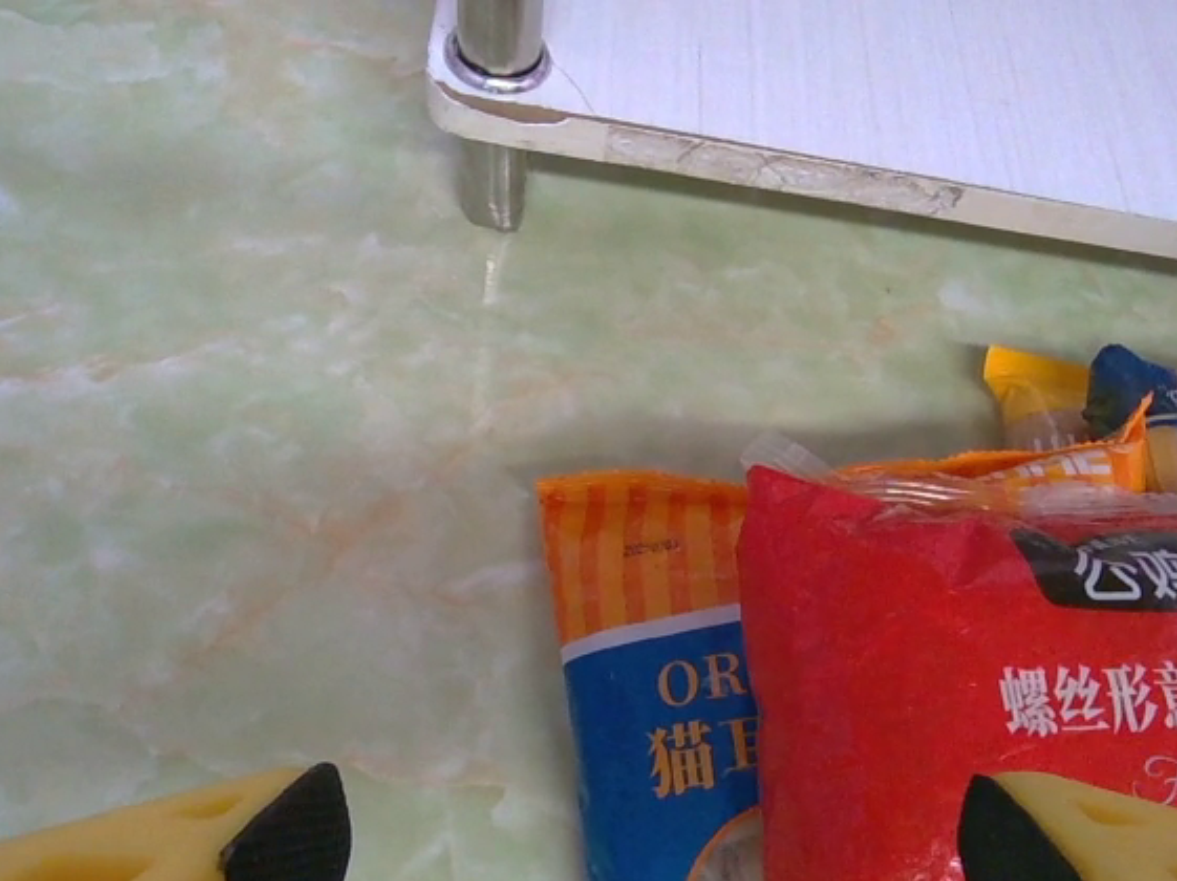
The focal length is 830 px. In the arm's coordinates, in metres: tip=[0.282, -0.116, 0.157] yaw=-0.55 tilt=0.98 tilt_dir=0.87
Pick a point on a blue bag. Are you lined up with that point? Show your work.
Blue bag: at (657, 735)
Going straight down, the gripper lands at: (541, 842)
Offset right in the picture ≈ 0.021 m
Offset up in the picture ≈ 0.021 m
Picture right, in the arm's axes = (cos(yaw), sin(yaw)) = (cos(-0.55), sin(-0.55)) = (0.853, -0.523)
Picture up, in the arm's axes = (-sin(yaw), cos(yaw)) = (0.523, 0.853)
Move = offset right * picture right + offset up * picture up = 0.021 * (0.853, -0.523) + 0.021 * (0.523, 0.853) = (0.029, 0.007) m
New position = tip + move = (0.282, -0.116) + (0.029, 0.007) = (0.311, -0.109) m
Distance to move = sqrt(0.029^2 + 0.007^2) = 0.030 m
Lined up (within 0.02 m)? 0.030 >= 0.02, so no
